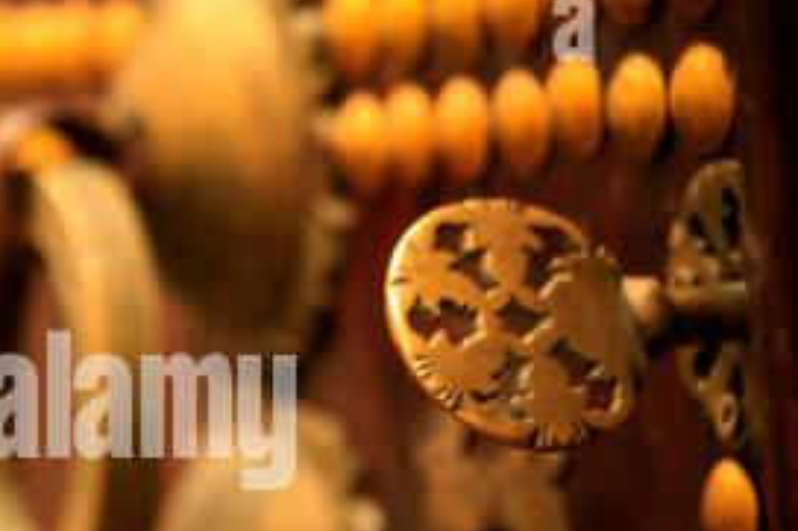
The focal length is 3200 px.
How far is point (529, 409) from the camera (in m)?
0.40
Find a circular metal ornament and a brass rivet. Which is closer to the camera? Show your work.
Circular metal ornament: at (98, 488), depth ≈ 47.2 cm
Brass rivet: at (702, 98), depth ≈ 42.3 cm
Compare the depths: 42.3 < 47.2
Answer: brass rivet
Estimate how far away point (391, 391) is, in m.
0.51
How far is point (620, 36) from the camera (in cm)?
44.0
